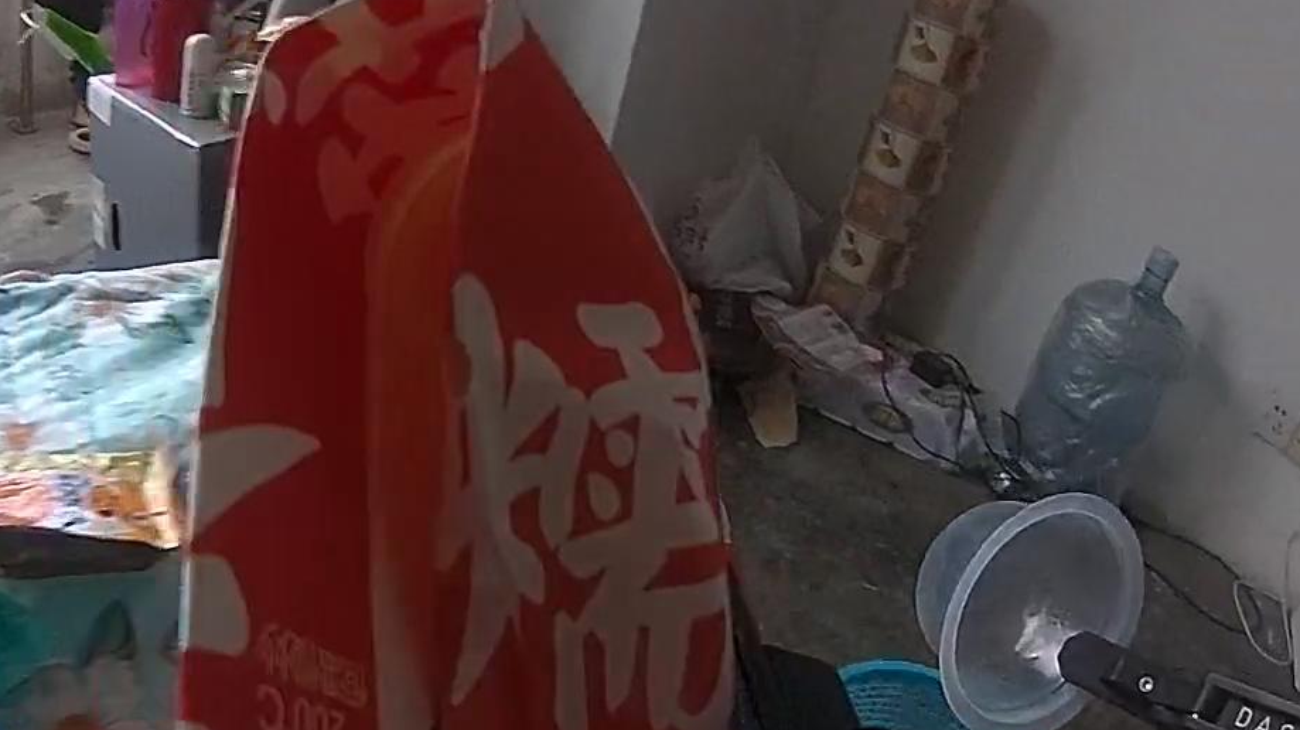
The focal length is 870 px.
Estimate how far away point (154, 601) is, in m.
0.30
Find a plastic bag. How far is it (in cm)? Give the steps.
Location: (740, 238)
Edges: (699, 189), (801, 291)
Size in the image = √((801 - 699)² + (291 - 189)²) = 144 px
Physical size ≈ 27.7 cm
Depth = focal length × physical size / size in the image = 870 × 27.7 / 144 = 167.4 cm
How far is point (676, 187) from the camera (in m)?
1.55
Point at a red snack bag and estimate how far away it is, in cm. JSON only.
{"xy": [457, 665], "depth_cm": 8.2}
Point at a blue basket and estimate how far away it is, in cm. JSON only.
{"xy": [897, 698], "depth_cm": 74.8}
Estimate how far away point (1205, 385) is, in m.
1.32
